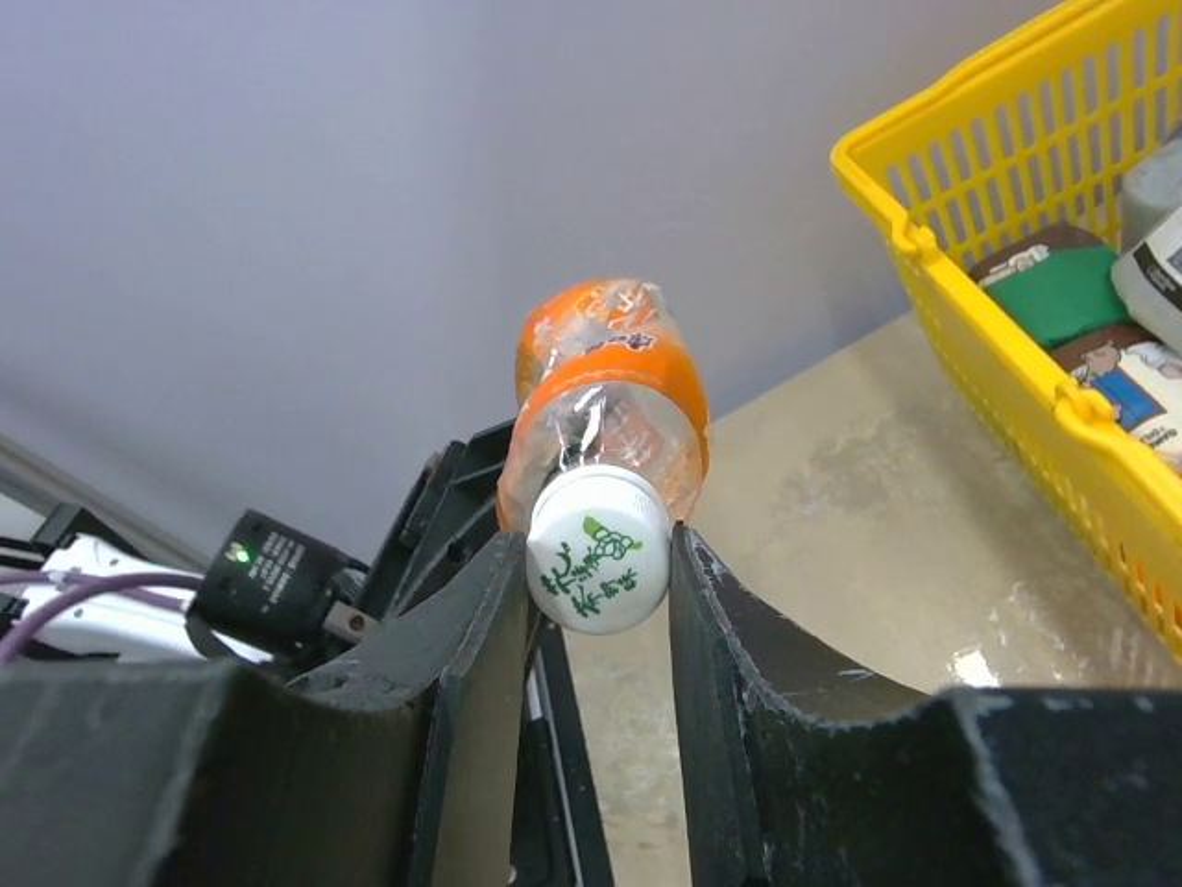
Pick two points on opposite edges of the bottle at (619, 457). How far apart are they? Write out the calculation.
Actual span ≈ 5.4 cm
Edge pixels: (512, 442), (706, 470)
Span in pixels = sqrt((706 - 512)^2 + (470 - 442)^2) = 196 px
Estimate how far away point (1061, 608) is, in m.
0.488
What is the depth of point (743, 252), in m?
0.678
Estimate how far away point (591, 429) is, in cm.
17.8
